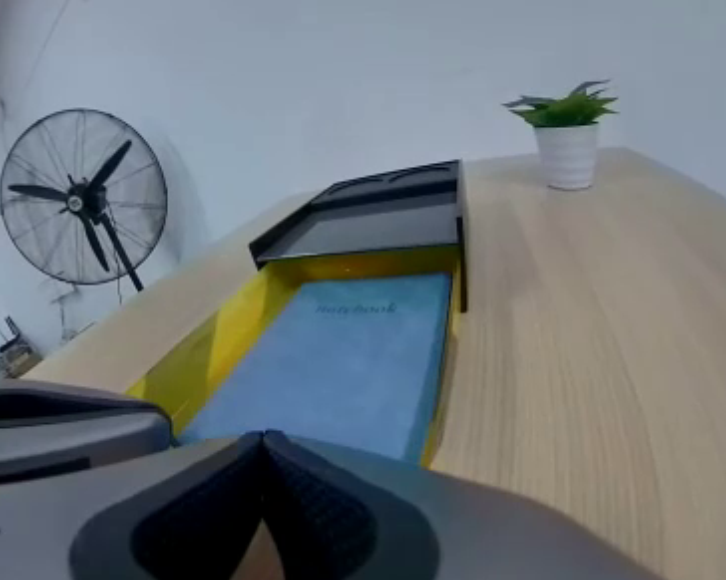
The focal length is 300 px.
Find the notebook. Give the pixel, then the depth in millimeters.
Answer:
(340,357), 192 millimeters

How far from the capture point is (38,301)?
154.7cm

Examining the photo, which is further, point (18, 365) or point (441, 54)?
point (18, 365)

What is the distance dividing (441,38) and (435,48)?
0.095 feet

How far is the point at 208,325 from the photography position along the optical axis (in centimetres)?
22.6

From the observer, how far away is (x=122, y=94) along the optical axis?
0.88 meters

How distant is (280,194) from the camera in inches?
38.70

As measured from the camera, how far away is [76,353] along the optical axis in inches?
12.10

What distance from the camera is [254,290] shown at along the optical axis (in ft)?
0.93

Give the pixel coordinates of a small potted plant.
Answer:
[565, 132]

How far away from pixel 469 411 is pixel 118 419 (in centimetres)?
17.9

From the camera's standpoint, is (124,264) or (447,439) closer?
(447,439)

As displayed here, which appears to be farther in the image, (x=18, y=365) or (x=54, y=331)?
(x=54, y=331)

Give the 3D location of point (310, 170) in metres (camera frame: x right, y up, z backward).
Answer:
(-0.154, 0.382, -0.915)

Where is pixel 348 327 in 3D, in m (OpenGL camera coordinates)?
(-0.010, -0.027, -0.217)

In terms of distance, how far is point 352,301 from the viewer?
24.8cm

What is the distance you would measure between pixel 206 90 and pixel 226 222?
0.51 meters

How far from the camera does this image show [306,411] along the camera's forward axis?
159 mm

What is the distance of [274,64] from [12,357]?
2.75 m
